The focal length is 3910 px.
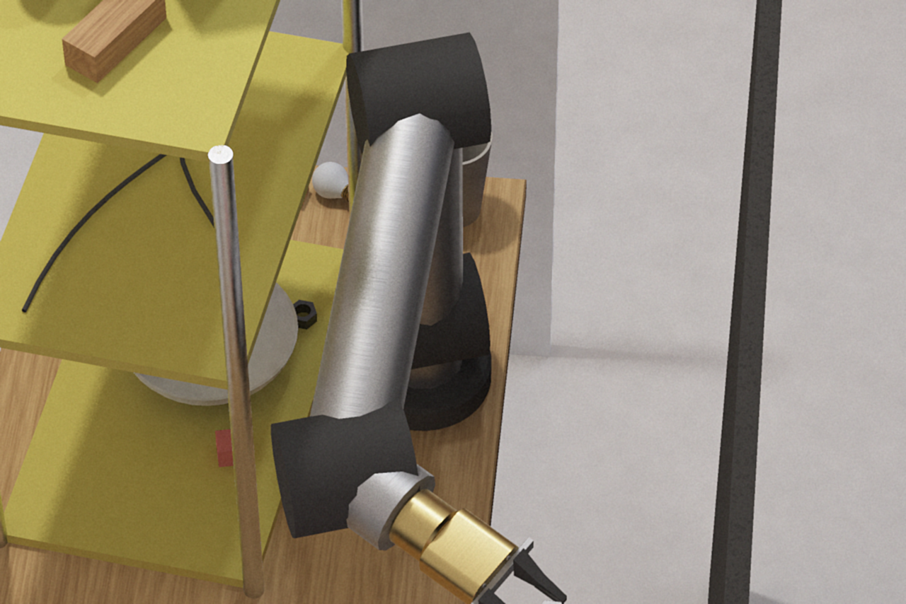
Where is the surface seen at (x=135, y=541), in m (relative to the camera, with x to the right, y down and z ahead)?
(-0.308, 0.232, 3.795)

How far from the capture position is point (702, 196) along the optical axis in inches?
198.12

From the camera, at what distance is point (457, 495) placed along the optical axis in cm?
384.4

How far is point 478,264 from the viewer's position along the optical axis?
4.029 metres

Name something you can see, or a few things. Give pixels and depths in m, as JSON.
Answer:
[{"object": "bulb", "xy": [330, 181], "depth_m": 4.057}]

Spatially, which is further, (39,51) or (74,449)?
(74,449)

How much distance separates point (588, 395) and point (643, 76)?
1.762 feet

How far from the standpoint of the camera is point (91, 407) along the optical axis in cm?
389.8

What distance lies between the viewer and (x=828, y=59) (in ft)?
17.001

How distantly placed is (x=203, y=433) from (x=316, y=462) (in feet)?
1.570

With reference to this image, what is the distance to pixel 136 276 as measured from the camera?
11.809 ft

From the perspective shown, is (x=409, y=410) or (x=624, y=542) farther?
(x=624, y=542)

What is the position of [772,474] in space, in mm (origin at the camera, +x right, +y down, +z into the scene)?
(388, 210, 4753)

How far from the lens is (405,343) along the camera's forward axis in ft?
11.456

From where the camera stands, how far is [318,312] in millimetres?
3973

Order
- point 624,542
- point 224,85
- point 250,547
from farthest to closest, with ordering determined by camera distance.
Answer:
point 624,542 → point 250,547 → point 224,85

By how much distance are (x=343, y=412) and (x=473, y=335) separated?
394mm

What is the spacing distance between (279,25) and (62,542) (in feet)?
2.843
